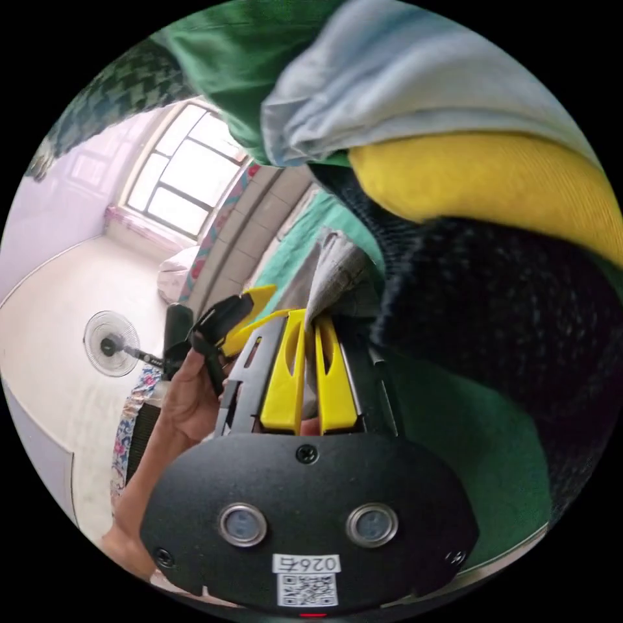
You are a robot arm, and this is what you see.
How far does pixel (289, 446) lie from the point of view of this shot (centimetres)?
5 centimeters
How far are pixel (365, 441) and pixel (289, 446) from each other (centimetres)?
2 centimeters
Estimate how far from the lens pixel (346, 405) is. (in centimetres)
6 centimeters
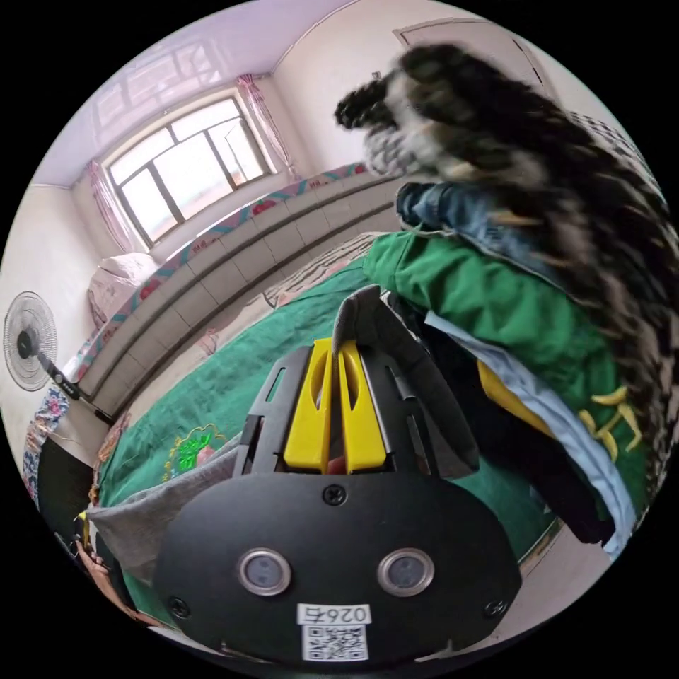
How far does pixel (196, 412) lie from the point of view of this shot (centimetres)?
55 centimeters
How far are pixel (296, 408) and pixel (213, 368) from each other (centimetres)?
74 centimeters
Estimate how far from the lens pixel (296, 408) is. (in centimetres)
8 centimeters
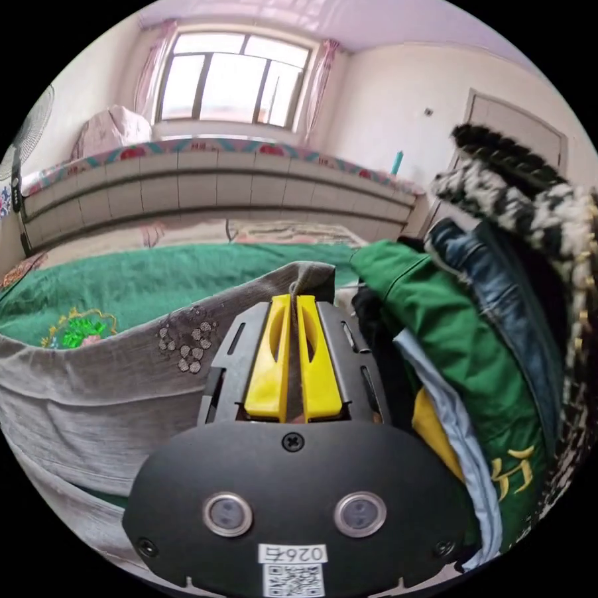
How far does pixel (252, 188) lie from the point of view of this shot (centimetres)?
135 centimeters
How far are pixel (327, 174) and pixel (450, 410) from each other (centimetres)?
188 centimeters
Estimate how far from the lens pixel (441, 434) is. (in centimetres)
15 centimeters
